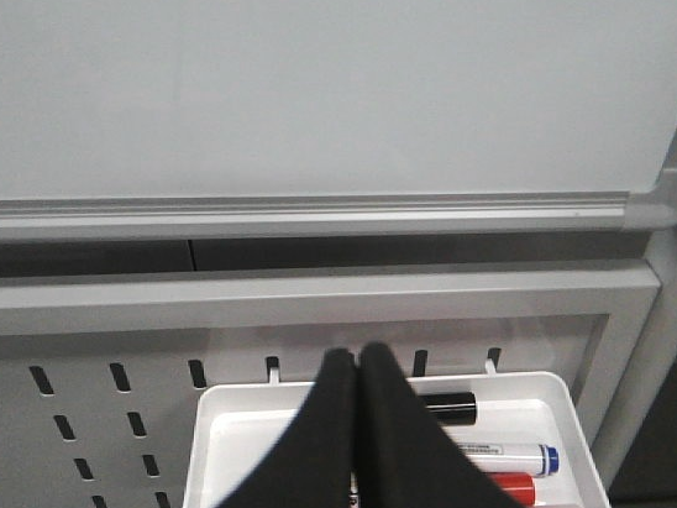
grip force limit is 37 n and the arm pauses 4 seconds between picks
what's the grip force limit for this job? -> the grip force limit is 37 n.
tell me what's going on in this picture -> a dark gripper is in front of a white bin of markers that hangs on a grey slotted panel below a big whiteboard-like surface.
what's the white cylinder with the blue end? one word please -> marker
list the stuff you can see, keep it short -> whiteboard-like panel, metal rails, slotted panel, white bin, markers, gripper
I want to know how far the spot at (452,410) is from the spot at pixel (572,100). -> 179 mm
